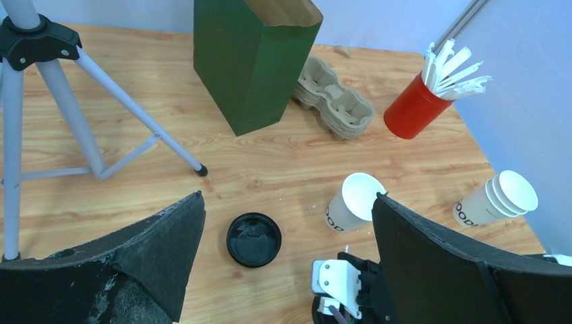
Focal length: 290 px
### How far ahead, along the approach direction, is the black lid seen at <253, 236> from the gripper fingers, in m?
0.138 m

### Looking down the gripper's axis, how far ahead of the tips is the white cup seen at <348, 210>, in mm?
163 mm

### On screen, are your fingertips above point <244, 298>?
Yes

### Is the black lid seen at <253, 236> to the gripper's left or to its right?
Left

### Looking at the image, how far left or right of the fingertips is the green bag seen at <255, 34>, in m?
Left by 0.051 m

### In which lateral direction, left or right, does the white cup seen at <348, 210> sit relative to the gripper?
Right

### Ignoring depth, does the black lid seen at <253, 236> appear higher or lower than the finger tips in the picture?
Lower

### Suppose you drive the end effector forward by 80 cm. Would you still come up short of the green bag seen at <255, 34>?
No

